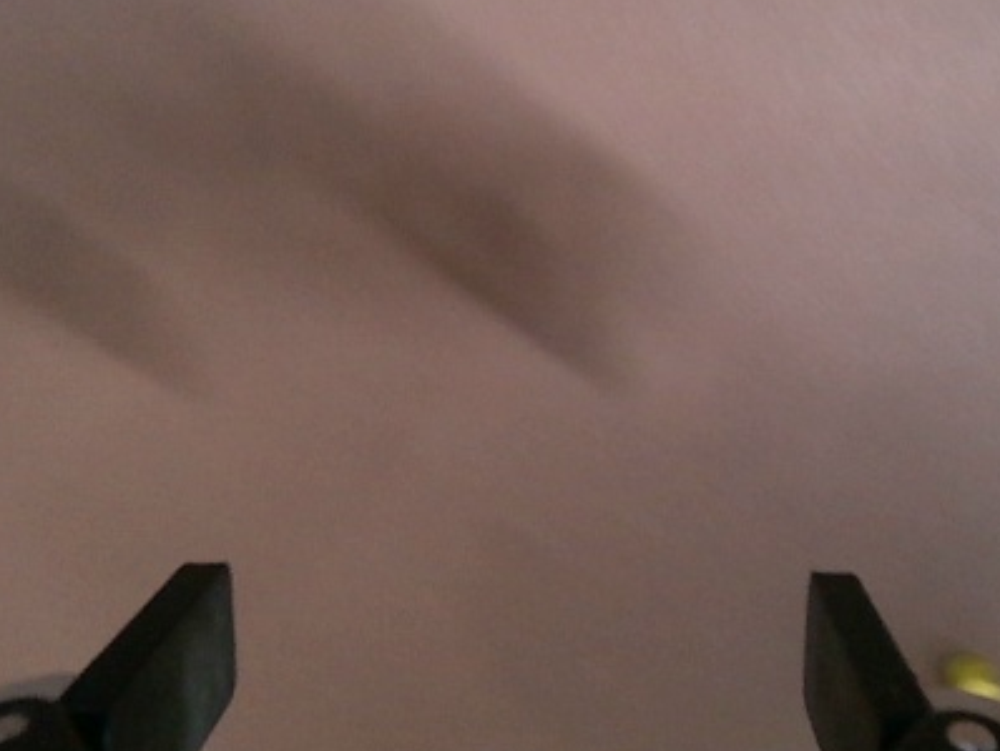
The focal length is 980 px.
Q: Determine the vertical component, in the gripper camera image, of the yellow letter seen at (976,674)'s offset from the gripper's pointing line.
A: Down 5.1 centimetres
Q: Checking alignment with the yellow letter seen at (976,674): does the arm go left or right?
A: Right
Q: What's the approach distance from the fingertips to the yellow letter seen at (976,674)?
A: 7.4 centimetres
